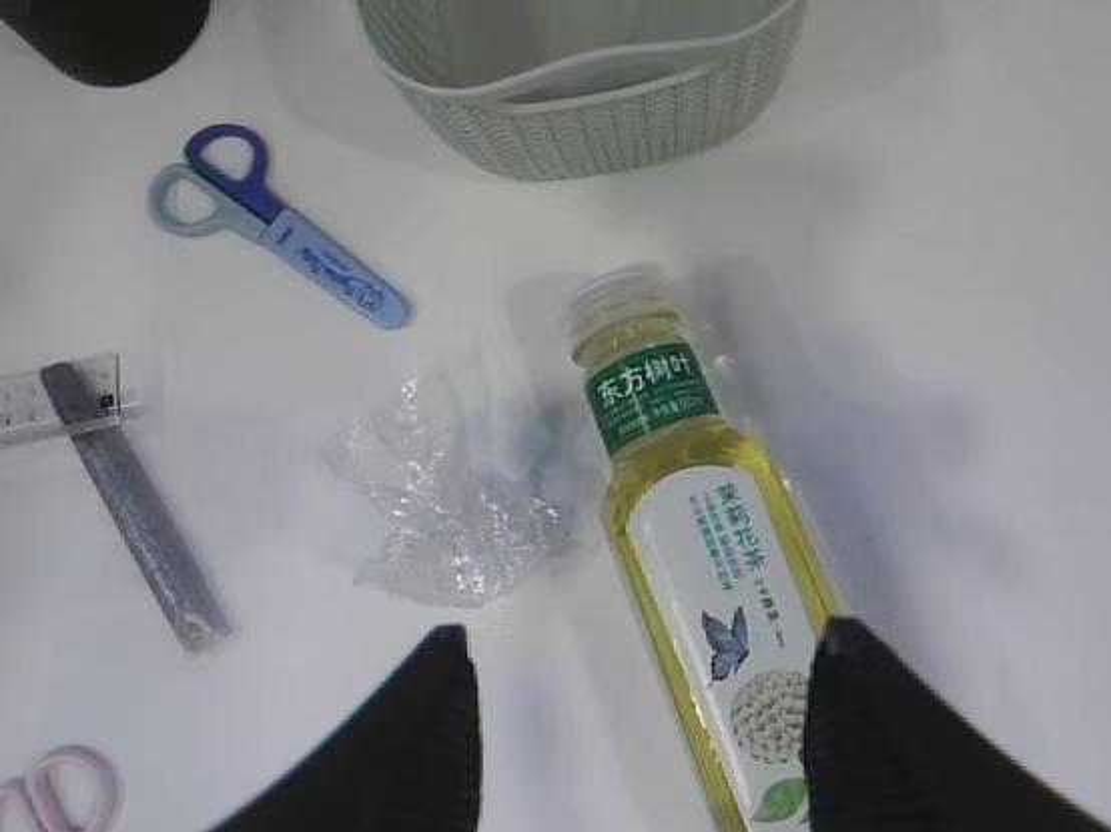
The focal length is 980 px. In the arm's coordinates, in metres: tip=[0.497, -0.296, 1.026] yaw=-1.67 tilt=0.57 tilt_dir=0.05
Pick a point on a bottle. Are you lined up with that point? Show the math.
Bottle: pixel (702, 602)
Spot straight below the gripper: (685, 609)
Gap right in the image ≈ 0.005 m
Gap up in the image ≈ 0.002 m
Image right, in the arm's axes = (cos(yaw), sin(yaw)) = (cos(-1.67), sin(-1.67)) = (-0.099, -0.995)
Image up, in the arm's axes = (-sin(yaw), cos(yaw)) = (0.995, -0.099)
Move = gap right × image right + gap up × image up = 0.005 × (-0.099, -0.995) + 0.002 × (0.995, -0.099) = (0.001, -0.005) m
Target = tip + move = (0.497, -0.296) + (0.001, -0.005) = (0.498, -0.301) m
Distance to move = √(0.001² + (-0.005)²) = 0.005 m
Lined up (within 0.02 m)? 0.005 < 0.02, so yes
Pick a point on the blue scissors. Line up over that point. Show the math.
Blue scissors: pixel (283, 225)
Spot straight below the gripper: (685, 609)
Gap right in the image ≈ -0.161 m
Gap up in the image ≈ 0.152 m
Image right, in the arm's axes = (cos(yaw), sin(yaw)) = (cos(-1.67), sin(-1.67)) = (-0.099, -0.995)
Image up, in the arm's axes = (-sin(yaw), cos(yaw)) = (0.995, -0.099)
Move = gap right × image right + gap up × image up = -0.161 × (-0.099, -0.995) + 0.152 × (0.995, -0.099) = (0.167, 0.145) m
Target = tip + move = (0.497, -0.296) + (0.167, 0.145) = (0.664, -0.151) m
Distance to move = √(0.167² + 0.145²) = 0.221 m
Lined up before moving (within 0.02 m)? 0.221 ≥ 0.02, so no
